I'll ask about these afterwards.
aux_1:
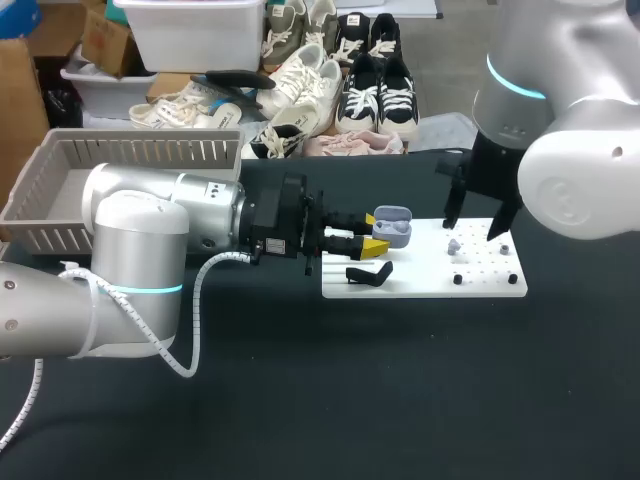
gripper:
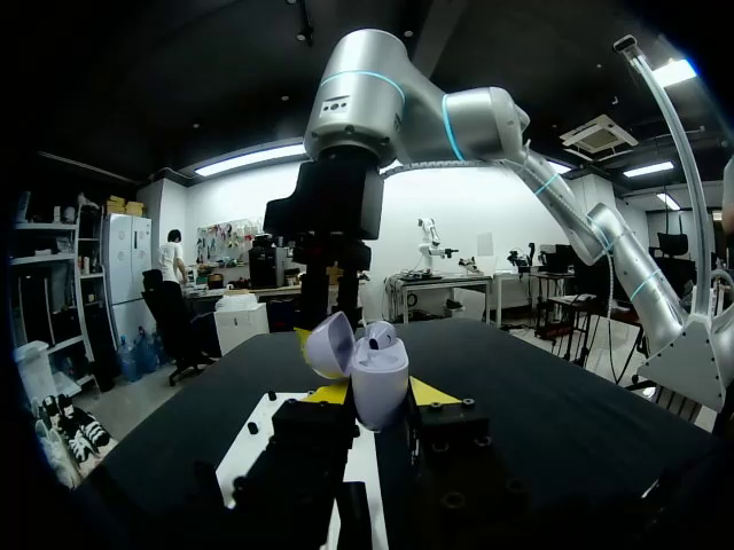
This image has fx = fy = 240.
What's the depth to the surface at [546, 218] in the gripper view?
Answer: 3.25 meters
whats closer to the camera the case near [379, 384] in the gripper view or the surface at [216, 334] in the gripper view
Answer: the case near [379, 384] in the gripper view
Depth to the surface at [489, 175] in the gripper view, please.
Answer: 3.15 meters
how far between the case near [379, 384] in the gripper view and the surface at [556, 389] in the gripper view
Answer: 0.32 meters
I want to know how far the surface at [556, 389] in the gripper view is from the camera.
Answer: 0.26 meters
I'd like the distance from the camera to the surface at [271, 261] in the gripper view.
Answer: 2.51 meters
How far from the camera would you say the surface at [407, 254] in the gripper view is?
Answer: 3.11 meters
